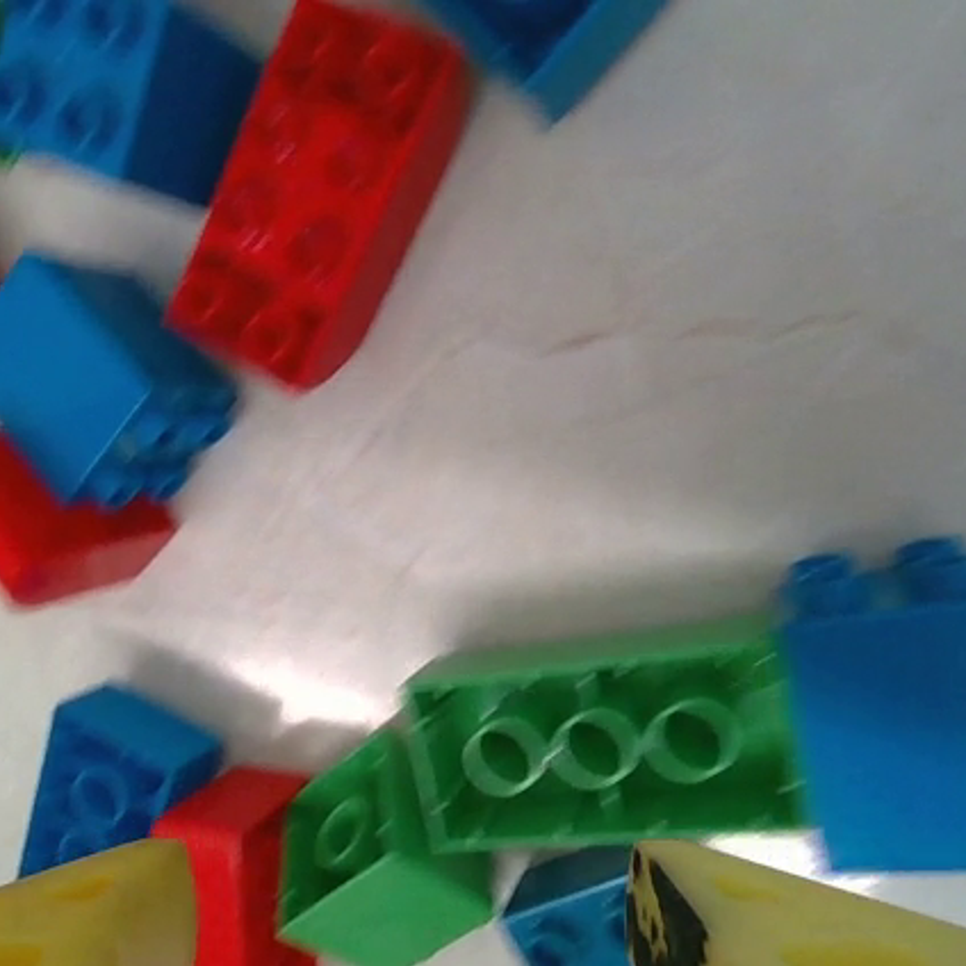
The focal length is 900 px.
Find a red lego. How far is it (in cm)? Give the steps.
Pixel: (356, 112)
Edges: (236, 150), (413, 233)
Size in the image = sqrt((413 - 236)**2 + (233 - 150)**2) = 195 px
True size ~ 3.5 cm
Distance = focal length * true size / size in the image = 900 * 3.5 / 195 = 16.2 cm
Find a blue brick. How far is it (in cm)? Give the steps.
Pixel: (110, 404)
Edges: (3, 284), (183, 481)
Size in the image = sqrt((183 - 3)**2 + (481 - 284)**2) = 267 px
True size ~ 5.0 cm
Distance = focal length * true size / size in the image = 900 * 5.0 / 267 = 16.9 cm
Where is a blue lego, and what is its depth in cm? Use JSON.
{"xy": [919, 707], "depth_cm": 12.1}
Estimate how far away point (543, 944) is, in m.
0.16
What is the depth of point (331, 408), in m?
0.18
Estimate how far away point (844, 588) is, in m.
0.13
